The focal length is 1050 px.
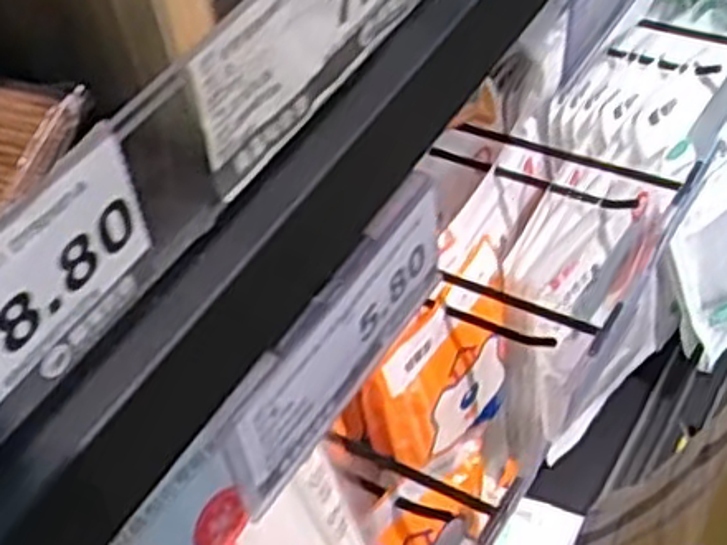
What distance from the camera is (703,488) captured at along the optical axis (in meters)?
0.359

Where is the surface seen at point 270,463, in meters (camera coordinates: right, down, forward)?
(-0.025, 0.050, 0.278)

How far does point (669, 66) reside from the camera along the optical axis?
0.844 meters

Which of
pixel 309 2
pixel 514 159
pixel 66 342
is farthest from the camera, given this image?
pixel 514 159

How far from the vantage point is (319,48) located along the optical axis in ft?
0.797

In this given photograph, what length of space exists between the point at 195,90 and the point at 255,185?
0.033m

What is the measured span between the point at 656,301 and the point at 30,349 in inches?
31.36

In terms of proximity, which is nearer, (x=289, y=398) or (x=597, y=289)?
(x=289, y=398)

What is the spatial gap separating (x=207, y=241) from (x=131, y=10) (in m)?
0.050

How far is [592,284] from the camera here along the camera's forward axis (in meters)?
0.805

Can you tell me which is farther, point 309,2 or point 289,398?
point 289,398

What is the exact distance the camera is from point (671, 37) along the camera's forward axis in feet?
2.724

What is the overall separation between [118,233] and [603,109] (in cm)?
68.8

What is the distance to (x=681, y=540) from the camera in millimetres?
363

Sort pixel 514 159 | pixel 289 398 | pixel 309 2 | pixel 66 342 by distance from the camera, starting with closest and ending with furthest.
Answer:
pixel 66 342 → pixel 309 2 → pixel 289 398 → pixel 514 159

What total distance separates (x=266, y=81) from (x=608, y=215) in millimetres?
582

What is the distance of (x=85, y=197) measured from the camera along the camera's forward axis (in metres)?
0.191

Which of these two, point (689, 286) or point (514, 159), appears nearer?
point (514, 159)

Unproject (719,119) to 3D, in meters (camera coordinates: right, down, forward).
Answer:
(0.279, -0.120, 0.813)

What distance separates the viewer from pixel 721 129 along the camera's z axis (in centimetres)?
81.5

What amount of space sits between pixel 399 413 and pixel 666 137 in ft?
1.016

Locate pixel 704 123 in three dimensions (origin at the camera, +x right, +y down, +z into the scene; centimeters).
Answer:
(27.2, -11.9, 82.9)

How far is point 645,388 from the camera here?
977 millimetres
